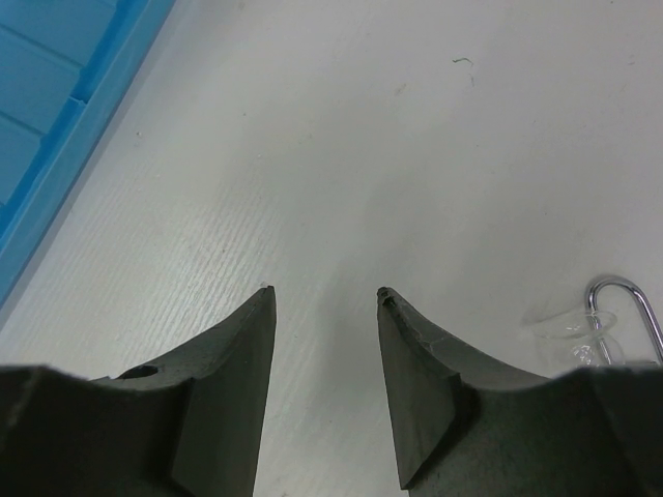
Question: Tell me if the point at (488, 215) is nearer to the camera than 48 cm.
Answer: Yes.

Question: So how far is the point at (348, 227) from the point at (490, 28), in cm?
Answer: 13.3 cm.

Question: distance from the point at (582, 57) to the point at (413, 189), in cm?
Answer: 11.7 cm.

Question: What distance separates the point at (490, 28) from the camera, in cm?
Answer: 21.6 cm.

Question: Roughly how far is the point at (488, 215) from the point at (299, 329) in the actual scene, in cm?
Answer: 11.3 cm.

